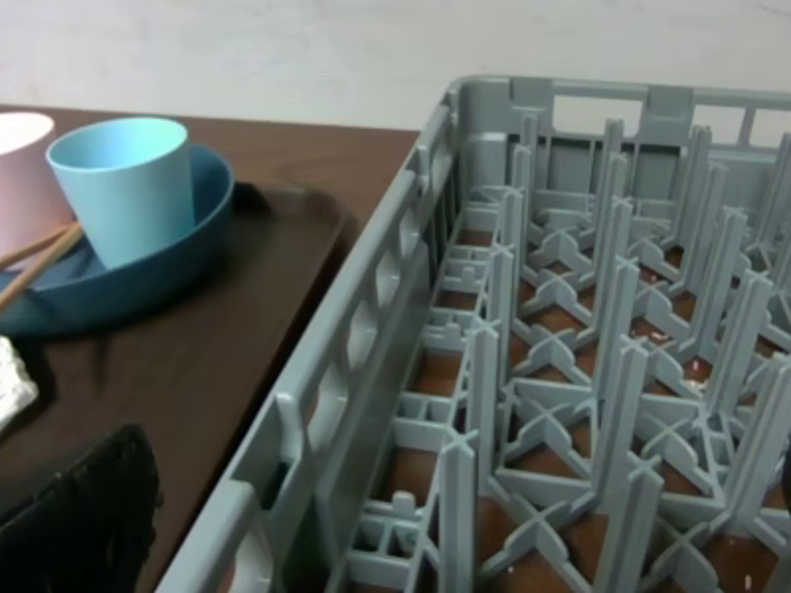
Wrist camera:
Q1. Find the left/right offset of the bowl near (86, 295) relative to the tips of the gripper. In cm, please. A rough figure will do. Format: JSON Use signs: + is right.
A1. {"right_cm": -20}

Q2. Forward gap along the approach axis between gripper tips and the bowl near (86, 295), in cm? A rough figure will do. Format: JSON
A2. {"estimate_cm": 22}

